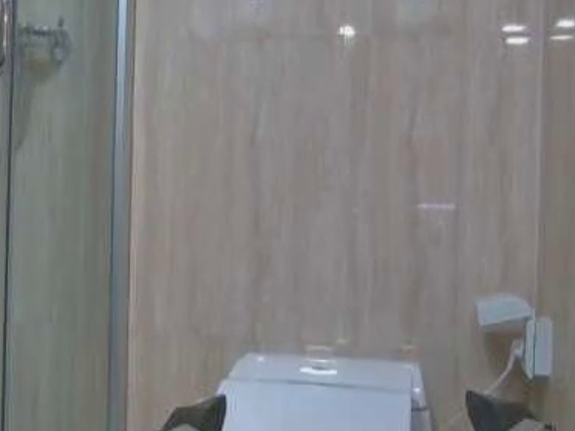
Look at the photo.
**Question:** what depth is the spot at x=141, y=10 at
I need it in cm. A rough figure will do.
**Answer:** Somewhere near 146cm.

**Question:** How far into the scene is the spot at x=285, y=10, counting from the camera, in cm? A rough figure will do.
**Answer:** Maybe 135cm.

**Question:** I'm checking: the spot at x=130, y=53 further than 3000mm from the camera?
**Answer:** No.

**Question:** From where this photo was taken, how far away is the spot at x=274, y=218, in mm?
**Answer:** 1305mm or so.

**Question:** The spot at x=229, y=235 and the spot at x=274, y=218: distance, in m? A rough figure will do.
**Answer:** Approximately 0.12m.

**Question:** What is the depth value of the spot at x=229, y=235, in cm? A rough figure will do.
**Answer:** I'd estimate 133cm.

